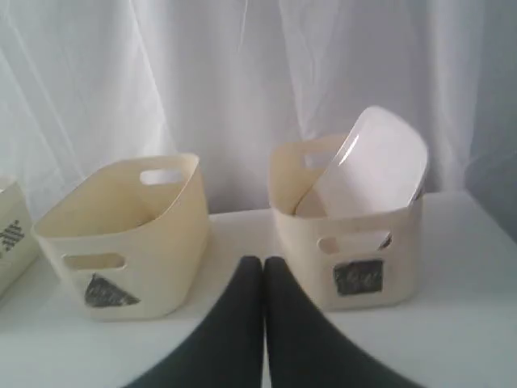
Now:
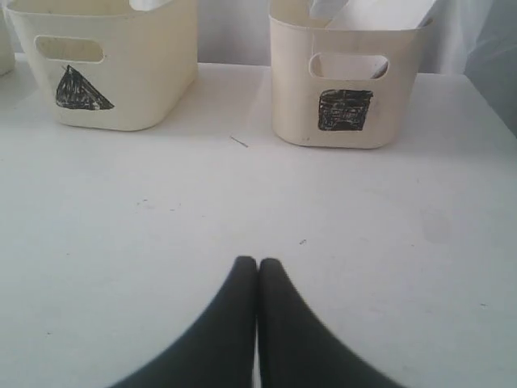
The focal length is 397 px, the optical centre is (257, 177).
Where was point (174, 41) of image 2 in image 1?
[189, 222]
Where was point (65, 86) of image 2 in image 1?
[92, 290]
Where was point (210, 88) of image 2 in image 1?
[225, 244]
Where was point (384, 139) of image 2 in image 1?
[404, 293]
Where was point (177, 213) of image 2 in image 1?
out of view
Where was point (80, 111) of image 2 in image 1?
[108, 309]
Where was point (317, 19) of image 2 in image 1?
[316, 168]
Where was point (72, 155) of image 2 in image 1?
[102, 354]
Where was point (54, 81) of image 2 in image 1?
[82, 287]
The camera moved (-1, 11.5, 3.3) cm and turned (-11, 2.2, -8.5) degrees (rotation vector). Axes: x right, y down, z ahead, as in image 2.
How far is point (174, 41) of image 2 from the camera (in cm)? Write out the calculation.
Match in image 1: (189, 222)
Lens distortion: small
Corrected for the turn = (189, 222) rotated by (11, -2.2, 8.5) degrees = (173, 134)
Parallax in y = 134 − 41 = 93 px
Pixels from centre = 134 − 177 = -43 px
Depth = (focal length × move down − pixels from centre × move ahead) / parallax = (397 × 11.5 − (-43) × 3.3) / 93 = (4565.5 − (-141.9)) / 93 = 4707.4 / 93 = 50.6 cm
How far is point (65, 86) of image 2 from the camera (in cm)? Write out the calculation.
Match in image 1: (92, 290)
Lens distortion: small
Corrected for the turn = (92, 290) rotated by (11, -2.2, 8.5) degrees = (70, 186)
Parallax in y = 186 − 86 = 100 px
Pixels from centre = 186 − 177 = 9 px
Depth = (focal length × move down − pixels from centre × move ahead) / parallax = (397 × 11.5 − 9 × 3.3) / 100 = (4565.5 − 29.7) / 100 = 4535.8 / 100 = 45.4 cm
